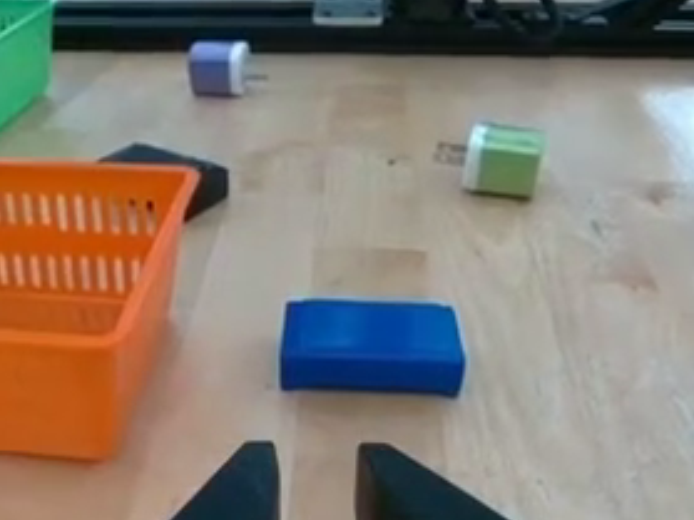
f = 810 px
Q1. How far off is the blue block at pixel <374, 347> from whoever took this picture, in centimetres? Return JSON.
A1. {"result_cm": 27.5}

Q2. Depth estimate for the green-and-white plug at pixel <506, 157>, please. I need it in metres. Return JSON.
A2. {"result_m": 0.383}

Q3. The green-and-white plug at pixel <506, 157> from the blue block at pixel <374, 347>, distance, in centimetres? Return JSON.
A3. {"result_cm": 16.1}

